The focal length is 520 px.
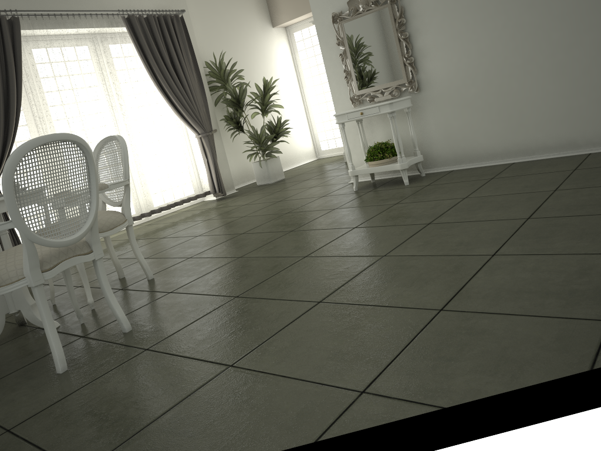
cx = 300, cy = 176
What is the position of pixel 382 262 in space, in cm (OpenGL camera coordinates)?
(44, -46, -281)

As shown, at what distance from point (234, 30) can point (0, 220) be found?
6.15 m

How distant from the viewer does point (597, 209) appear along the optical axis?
280 cm

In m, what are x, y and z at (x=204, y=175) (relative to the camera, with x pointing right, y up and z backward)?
(-1.35, 0.01, -7.31)

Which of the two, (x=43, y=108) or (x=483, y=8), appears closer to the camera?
(x=483, y=8)

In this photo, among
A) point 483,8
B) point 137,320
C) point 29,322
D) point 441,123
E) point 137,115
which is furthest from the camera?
point 137,115

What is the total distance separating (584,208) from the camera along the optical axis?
2.88 m

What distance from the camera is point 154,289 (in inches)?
133

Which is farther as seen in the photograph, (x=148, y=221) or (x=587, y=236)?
(x=148, y=221)

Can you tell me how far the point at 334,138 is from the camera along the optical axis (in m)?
9.45

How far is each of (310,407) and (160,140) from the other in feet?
18.7

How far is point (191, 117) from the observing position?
6900 millimetres

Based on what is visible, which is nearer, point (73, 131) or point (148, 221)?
point (73, 131)

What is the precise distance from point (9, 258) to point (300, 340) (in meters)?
1.45

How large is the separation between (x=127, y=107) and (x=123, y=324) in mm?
4368

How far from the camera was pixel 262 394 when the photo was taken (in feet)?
5.69

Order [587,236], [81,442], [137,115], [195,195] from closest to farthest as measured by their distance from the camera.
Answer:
[81,442], [587,236], [137,115], [195,195]

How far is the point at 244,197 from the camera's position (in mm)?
6927

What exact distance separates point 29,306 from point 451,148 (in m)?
3.82

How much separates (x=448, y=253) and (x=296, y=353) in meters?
1.09

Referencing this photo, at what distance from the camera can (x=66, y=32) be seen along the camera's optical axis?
599 cm

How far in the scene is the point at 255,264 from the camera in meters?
3.40

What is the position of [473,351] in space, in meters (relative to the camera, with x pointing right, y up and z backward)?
(0.56, -0.57, -1.68)
